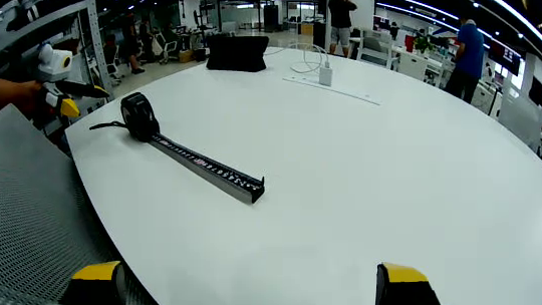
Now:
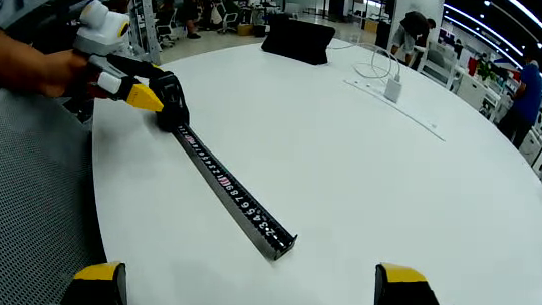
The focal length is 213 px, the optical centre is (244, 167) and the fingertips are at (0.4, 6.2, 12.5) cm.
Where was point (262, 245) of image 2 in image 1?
[240, 197]
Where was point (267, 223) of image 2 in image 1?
[240, 178]
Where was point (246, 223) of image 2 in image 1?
[224, 183]
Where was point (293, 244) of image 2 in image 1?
[264, 187]
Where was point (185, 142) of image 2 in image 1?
[160, 146]
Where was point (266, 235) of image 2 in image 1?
[241, 186]
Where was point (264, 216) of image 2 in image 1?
[236, 175]
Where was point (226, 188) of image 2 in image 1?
[202, 165]
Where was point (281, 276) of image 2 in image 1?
[261, 213]
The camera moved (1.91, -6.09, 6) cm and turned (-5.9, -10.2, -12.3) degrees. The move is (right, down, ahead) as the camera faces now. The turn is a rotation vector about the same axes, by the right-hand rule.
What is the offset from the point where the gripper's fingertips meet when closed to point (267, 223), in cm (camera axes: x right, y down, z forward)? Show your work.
In image 1: (240, 178)
Lens distortion: small
Without the rotation = (240, 178) rotated by (5.9, 10.2, 12.3) degrees = (278, 159)
Shift in y = 159 - 223 = -64 px
Pixels from centre = 159 - 167 = -8 px
Depth = (focal length * move down - pixels from centre * move ahead) / shift = (213 * (-6.09) - (-8) * 6) / (-64) = (-1297.17 - (-48)) / (-64) = -1249.17 / (-64) = 19.5 cm
Right of the camera ≈ 2.2 cm
Down from the camera ≈ 5.3 cm
Offset = (right, down, depth) - fingertips = (2.2, 5.3, 19.5) - (0.4, 6.2, 12.5) = (1.8, -0.9, 7.0) cm
Between the fingers? no
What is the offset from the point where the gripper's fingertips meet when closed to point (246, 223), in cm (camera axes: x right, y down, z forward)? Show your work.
In image 1: (224, 183)
Lens distortion: small
Without the rotation = (224, 183) rotated by (5.9, 10.2, 12.3) degrees = (261, 161)
Shift in y = 161 - 223 = -62 px
Pixels from centre = 161 - 167 = -6 px
Depth = (focal length * move down - pixels from centre * move ahead) / shift = (213 * (-6.09) - (-6) * 6) / (-62) = (-1297.17 - (-36)) / (-62) = -1261.17 / (-62) = 20.3 cm
Right of the camera ≈ 0.2 cm
Down from the camera ≈ 5.5 cm
Offset = (right, down, depth) - fingertips = (0.2, 5.5, 20.3) - (0.4, 6.2, 12.5) = (-0.2, -0.7, 7.8) cm
Between the fingers? no
